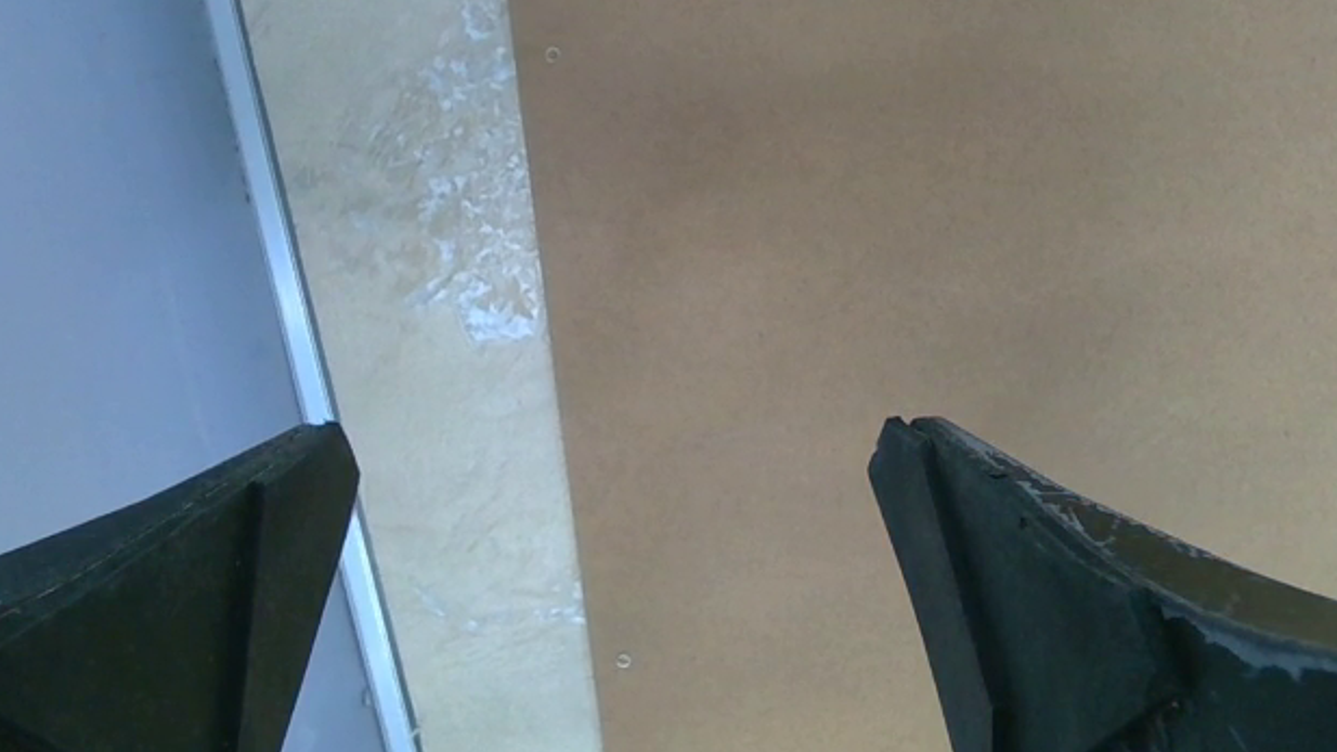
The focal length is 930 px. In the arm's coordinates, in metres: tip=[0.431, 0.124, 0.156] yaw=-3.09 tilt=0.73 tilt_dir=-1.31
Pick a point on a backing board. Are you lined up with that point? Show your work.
Backing board: pixel (1039, 146)
Spot straight below the gripper: (723, 312)
Gap right in the picture ≈ 0.089 m
Gap up in the picture ≈ 0.050 m
Picture right, in the arm's axes = (cos(yaw), sin(yaw)) = (cos(-3.09), sin(-3.09)) = (-0.999, -0.052)
Picture up, in the arm's axes = (-sin(yaw), cos(yaw)) = (0.052, -0.999)
Move = gap right × picture right + gap up × picture up = 0.089 × (-0.999, -0.052) + 0.050 × (0.052, -0.999) = (-0.086, -0.055) m
New position = tip + move = (0.431, 0.124) + (-0.086, -0.055) = (0.345, 0.069) m
Distance to move = √((-0.086)² + (-0.055)²) = 0.102 m
Lined up (within 0.02 m)? 0.102 ≥ 0.02, so no
